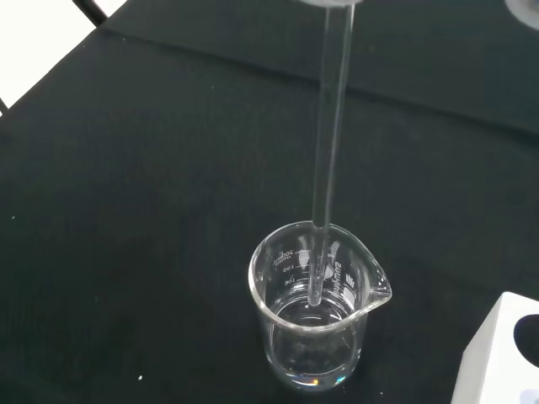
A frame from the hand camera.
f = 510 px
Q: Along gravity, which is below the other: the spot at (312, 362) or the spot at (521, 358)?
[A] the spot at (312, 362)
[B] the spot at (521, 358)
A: [A] the spot at (312, 362)
